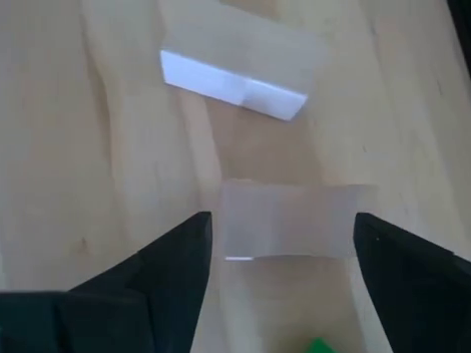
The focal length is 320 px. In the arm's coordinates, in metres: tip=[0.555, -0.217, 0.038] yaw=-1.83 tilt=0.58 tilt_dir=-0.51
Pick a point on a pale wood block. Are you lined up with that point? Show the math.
Pale wood block: pixel (283, 221)
Where the gripper would land: (259, 235)
Offset right in the picture ≈ 0.012 m
Offset up in the picture ≈ 0.007 m
Picture right, in the arm's axes = (cos(yaw), sin(yaw)) = (cos(-1.83), sin(-1.83)) = (-0.256, -0.967)
Picture up, in the arm's axes = (-sin(yaw), cos(yaw)) = (0.967, -0.256)
Move = offset right · picture right + offset up · picture up = 0.012 · (-0.256, -0.967) + 0.007 · (0.967, -0.256) = (0.004, -0.013) m
New position = tip + move = (0.555, -0.217) + (0.004, -0.013) = (0.559, -0.230) m
Distance to move = √(0.004² + (-0.013)²) = 0.014 m
Lined up (within 0.02 m)? 0.014 < 0.02, so yes
